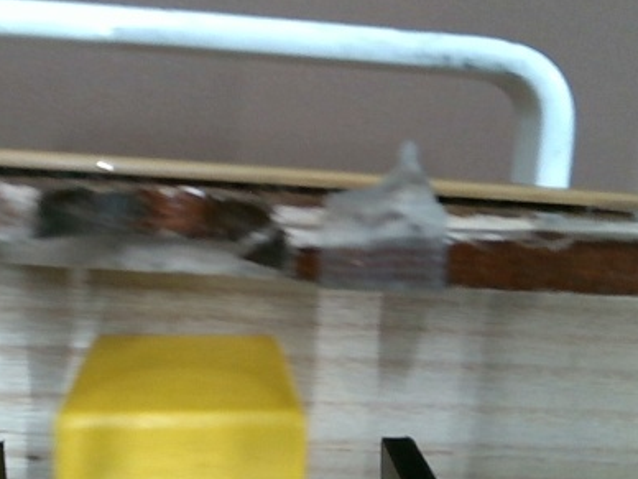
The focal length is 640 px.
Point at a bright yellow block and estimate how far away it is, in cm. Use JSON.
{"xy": [178, 427], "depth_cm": 12.1}
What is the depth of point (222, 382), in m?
0.137
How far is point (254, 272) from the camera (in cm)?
11.3
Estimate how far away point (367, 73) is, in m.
0.276
